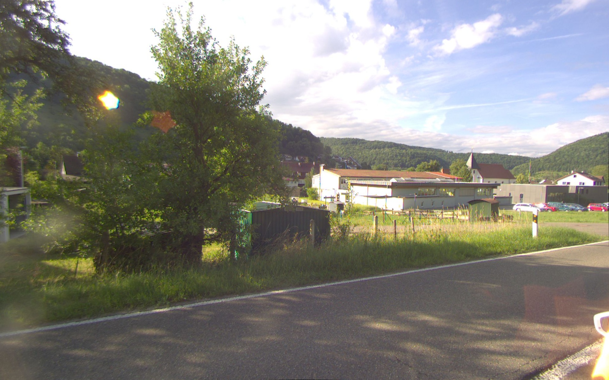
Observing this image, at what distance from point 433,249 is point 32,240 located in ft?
47.0

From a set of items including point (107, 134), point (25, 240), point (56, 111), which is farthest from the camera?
point (25, 240)

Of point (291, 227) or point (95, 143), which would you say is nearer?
point (95, 143)

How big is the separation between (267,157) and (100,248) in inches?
145

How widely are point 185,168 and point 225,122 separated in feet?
4.17

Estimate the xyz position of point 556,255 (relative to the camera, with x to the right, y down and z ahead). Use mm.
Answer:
(6170, 1492, 7705)

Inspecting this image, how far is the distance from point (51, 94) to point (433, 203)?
61.7 metres

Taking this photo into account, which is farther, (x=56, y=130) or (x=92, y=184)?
(x=92, y=184)

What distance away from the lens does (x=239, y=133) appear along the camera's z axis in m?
7.08

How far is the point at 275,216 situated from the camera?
8.74 metres

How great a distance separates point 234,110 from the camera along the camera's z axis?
6060 millimetres

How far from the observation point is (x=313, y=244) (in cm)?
855

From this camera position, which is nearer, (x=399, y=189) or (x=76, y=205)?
(x=76, y=205)

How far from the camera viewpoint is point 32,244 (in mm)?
12114

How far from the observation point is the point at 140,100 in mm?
5303

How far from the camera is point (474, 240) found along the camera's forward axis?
839cm

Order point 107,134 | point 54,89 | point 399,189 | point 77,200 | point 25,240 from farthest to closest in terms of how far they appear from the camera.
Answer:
point 399,189
point 25,240
point 54,89
point 107,134
point 77,200

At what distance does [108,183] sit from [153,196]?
1119 mm

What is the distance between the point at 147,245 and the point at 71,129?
97.6 inches

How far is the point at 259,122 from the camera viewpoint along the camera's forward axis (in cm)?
726

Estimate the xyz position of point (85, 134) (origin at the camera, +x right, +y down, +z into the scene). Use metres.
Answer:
(-5.05, -1.26, 7.11)

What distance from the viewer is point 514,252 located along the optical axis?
7928 millimetres

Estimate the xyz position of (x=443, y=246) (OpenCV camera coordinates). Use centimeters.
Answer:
(329, 126, 753)
